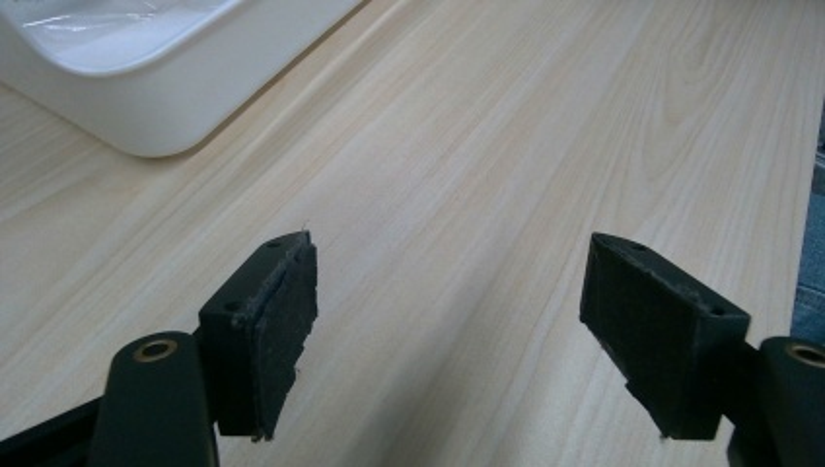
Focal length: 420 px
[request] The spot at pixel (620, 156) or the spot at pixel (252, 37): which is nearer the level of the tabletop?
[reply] spot at pixel (620, 156)
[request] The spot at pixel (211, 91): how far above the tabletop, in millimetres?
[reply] 20
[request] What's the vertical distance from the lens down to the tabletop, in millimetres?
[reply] 143
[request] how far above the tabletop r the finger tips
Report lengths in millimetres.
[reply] 43
